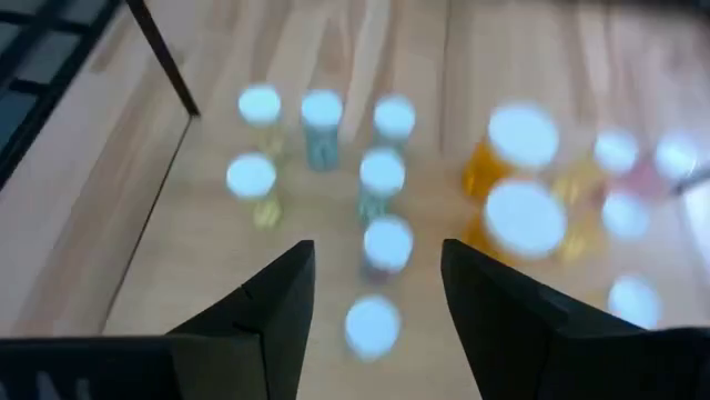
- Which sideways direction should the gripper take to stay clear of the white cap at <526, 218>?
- left
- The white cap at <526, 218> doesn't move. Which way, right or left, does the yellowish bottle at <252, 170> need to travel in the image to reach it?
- right
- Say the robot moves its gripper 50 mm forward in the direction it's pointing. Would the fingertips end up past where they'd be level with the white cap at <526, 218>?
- no
